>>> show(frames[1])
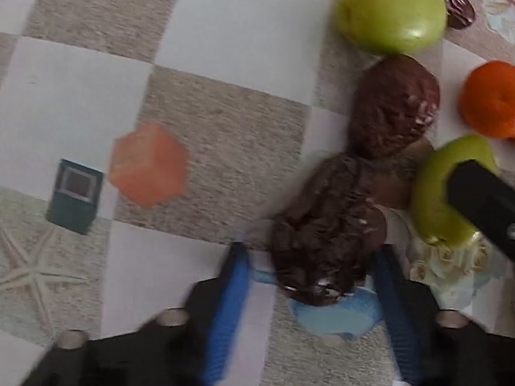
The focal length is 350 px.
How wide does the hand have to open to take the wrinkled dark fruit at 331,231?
Approx. 1.9 in
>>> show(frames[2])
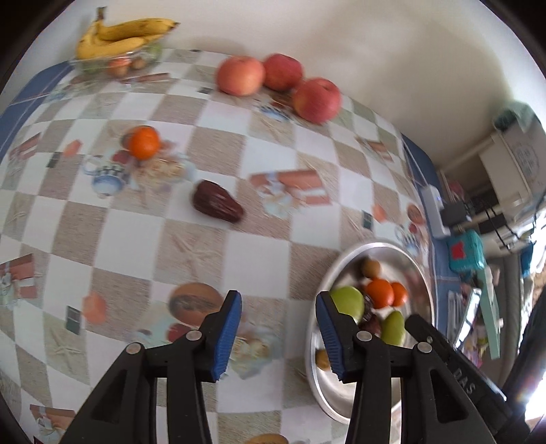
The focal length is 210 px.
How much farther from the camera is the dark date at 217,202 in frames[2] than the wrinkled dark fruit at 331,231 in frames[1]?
2.4 in
